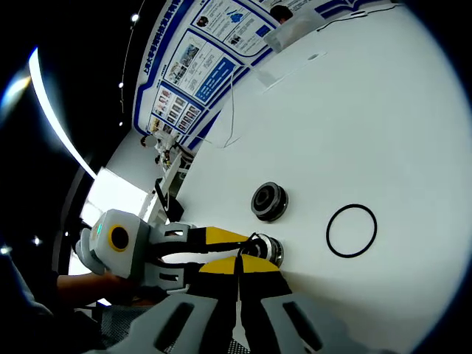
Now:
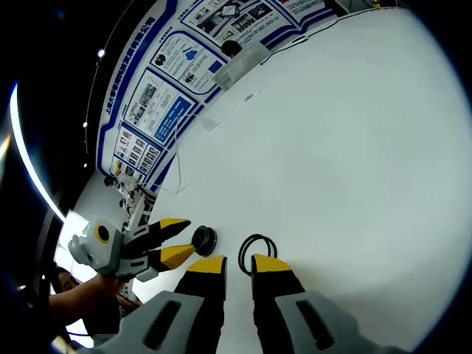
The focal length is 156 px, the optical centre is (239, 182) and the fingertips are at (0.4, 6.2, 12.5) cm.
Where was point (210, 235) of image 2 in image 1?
[281, 195]
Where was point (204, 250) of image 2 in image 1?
[271, 214]
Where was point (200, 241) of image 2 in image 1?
[268, 202]
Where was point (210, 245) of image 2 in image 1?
[280, 208]
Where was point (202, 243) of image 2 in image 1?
[271, 205]
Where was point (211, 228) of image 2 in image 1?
[281, 187]
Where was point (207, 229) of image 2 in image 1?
[278, 188]
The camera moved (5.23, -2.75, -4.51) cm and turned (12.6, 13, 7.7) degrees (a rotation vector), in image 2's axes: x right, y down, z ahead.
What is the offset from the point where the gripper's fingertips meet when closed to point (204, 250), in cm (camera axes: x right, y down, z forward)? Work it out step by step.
In image 1: (271, 214)
Lens distortion: too large to triangulate
Depth ~ 20.0 cm
Right of the camera ~ -4.8 cm
Down from the camera ~ 9.5 cm
From the fingertips = (right, down, depth) - fingertips = (-4.8, 9.5, 20.0) - (0.4, 6.2, 12.5) = (-5.2, 3.3, 7.5) cm
Is that point where the fingertips would close? no
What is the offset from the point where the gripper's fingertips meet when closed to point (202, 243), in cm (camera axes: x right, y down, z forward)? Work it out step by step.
In image 1: (271, 205)
Lens distortion: too large to triangulate
Depth ~ 19.8 cm
Right of the camera ~ -5.0 cm
Down from the camera ~ 8.4 cm
From the fingertips = (right, down, depth) - fingertips = (-5.0, 8.4, 19.8) - (0.4, 6.2, 12.5) = (-5.4, 2.2, 7.3) cm
Is that point where the fingertips would close? no
